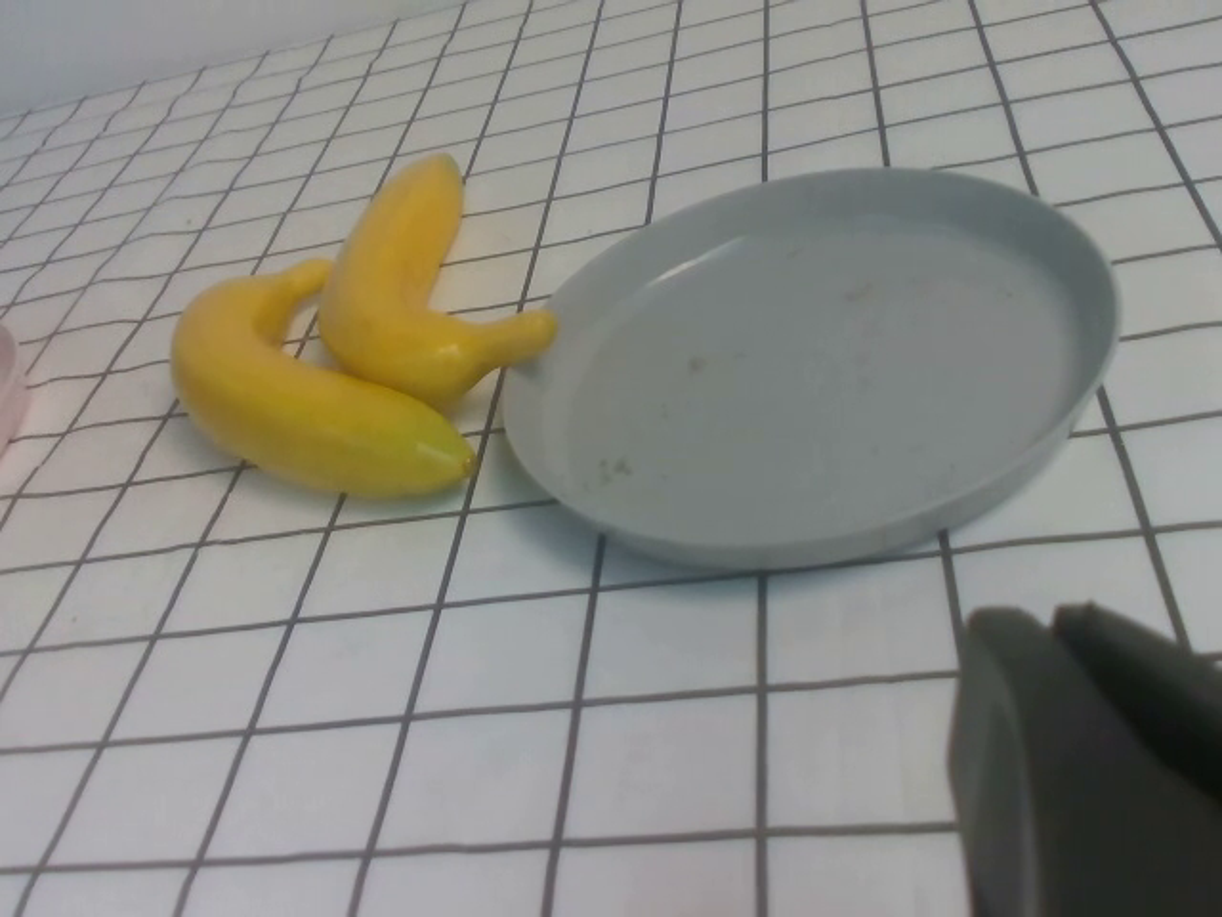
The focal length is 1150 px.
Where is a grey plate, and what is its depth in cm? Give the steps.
Location: (821, 365)
Opposite edges: (506, 431), (1118, 309)
Size in the image = √((1118 - 506)² + (431 - 309)²) = 624 px
True size ≈ 18.5 cm
Depth = focal length × true size / size in the image = 1150 × 18.5 / 624 = 34.1 cm
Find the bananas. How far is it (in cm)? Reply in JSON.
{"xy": [308, 409], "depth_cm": 38.5}
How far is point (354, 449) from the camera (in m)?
0.375
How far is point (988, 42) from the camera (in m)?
0.513
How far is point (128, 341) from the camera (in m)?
0.530
